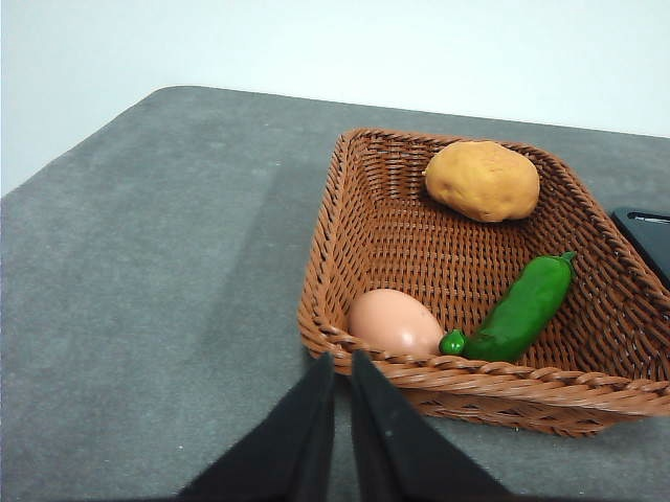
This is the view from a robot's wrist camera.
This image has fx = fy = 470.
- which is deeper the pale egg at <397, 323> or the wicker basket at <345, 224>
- the wicker basket
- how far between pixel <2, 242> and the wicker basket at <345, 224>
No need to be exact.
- about 25 centimetres
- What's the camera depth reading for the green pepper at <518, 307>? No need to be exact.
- about 27 centimetres
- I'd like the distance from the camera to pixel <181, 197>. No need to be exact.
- about 42 centimetres
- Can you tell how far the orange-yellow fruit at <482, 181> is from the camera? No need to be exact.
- about 37 centimetres
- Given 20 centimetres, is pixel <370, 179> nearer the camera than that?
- no
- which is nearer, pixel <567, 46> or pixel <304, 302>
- pixel <304, 302>
